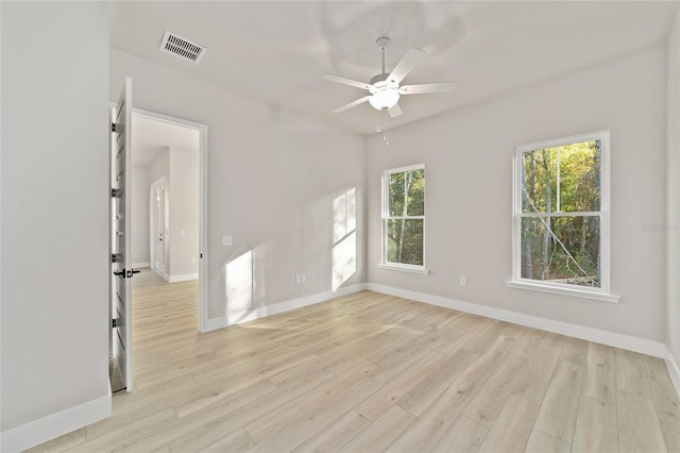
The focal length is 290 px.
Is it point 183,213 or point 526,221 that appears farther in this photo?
point 183,213

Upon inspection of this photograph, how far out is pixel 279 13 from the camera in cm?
225

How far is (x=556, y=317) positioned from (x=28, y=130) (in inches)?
190

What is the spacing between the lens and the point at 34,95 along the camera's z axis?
164 centimetres

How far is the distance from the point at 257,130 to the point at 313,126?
3.39ft

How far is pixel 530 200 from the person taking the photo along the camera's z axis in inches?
140

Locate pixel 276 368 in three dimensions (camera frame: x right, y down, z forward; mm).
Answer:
(-548, 1231, 2486)

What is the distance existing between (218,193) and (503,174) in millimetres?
3589

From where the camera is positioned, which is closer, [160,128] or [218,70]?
[218,70]

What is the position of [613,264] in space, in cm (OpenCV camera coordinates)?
(280, 39, 293)

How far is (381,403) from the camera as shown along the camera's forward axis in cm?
199

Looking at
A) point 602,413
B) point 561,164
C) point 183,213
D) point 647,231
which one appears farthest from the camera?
point 183,213

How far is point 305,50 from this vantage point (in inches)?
107

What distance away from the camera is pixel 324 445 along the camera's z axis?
1622mm

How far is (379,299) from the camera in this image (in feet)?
15.5

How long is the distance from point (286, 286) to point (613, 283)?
3.79m

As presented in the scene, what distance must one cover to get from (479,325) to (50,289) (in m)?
3.96

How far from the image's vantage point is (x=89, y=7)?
5.91 feet

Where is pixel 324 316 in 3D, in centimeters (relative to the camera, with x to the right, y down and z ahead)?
(-21, 121, 387)

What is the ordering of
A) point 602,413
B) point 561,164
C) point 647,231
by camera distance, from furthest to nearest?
1. point 561,164
2. point 647,231
3. point 602,413

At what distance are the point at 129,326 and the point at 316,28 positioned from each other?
274cm

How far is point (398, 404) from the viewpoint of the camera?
6.50ft

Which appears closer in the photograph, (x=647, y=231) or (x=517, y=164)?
(x=647, y=231)
